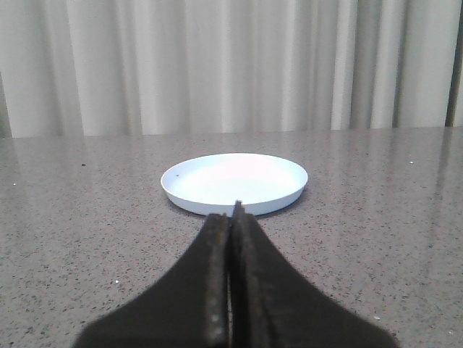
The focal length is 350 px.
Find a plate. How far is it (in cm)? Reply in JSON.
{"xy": [205, 185], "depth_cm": 47.5}
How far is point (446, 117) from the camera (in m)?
0.777
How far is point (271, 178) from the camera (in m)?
0.488
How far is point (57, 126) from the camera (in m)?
0.797
